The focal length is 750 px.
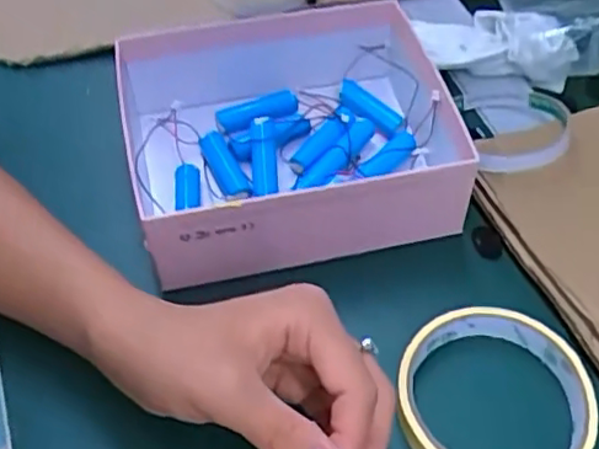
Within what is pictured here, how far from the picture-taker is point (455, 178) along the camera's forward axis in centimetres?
36.9

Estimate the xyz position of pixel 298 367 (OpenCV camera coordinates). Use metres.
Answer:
(0.000, 0.059, 0.311)

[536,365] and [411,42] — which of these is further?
[411,42]

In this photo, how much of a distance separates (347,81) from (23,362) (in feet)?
0.807

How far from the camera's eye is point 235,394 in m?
0.263

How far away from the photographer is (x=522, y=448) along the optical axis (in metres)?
0.366

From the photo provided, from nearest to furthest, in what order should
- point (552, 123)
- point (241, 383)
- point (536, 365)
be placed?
point (241, 383) → point (536, 365) → point (552, 123)

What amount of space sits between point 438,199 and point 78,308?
0.591ft

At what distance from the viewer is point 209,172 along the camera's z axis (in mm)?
442

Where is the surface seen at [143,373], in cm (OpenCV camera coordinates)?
(-5.8, 5.6, 28.2)

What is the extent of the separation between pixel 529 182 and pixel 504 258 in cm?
5.3

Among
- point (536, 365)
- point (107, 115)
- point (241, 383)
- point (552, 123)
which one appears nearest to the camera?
point (241, 383)

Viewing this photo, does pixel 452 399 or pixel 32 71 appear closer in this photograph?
pixel 452 399

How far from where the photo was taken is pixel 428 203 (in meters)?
0.377

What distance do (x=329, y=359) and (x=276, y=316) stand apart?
26mm

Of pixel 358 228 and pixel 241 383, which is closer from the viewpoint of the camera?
pixel 241 383

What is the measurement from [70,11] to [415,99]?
1.171 ft

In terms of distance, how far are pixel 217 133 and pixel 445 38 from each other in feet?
0.590

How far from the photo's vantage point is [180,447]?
33.3 cm

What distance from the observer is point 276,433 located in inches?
10.45

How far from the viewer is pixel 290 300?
11.36 inches

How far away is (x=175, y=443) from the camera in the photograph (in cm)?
33.5

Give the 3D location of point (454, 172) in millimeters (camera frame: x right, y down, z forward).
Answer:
(76, -25, 365)
